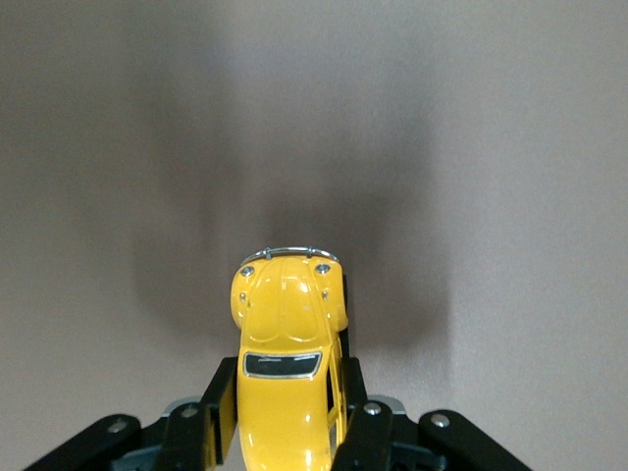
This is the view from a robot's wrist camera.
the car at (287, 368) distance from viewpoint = 138 millimetres
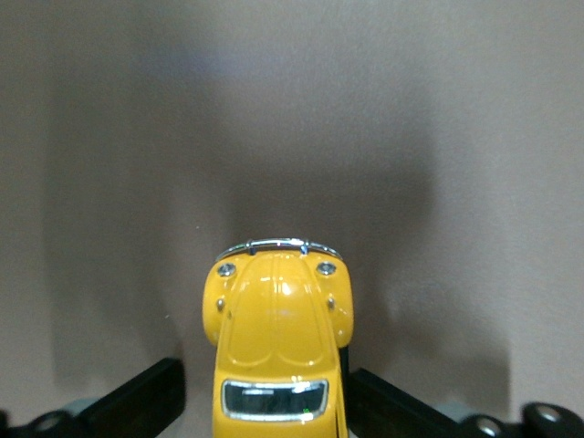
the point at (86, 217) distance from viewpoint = 131 millimetres
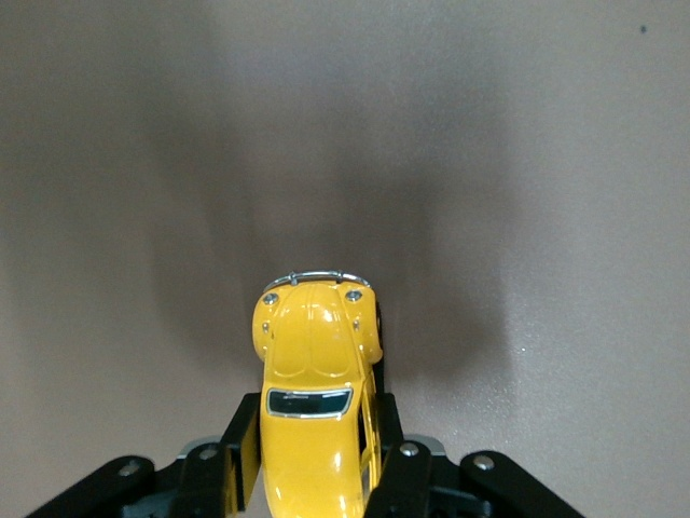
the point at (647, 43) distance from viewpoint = 137 millimetres
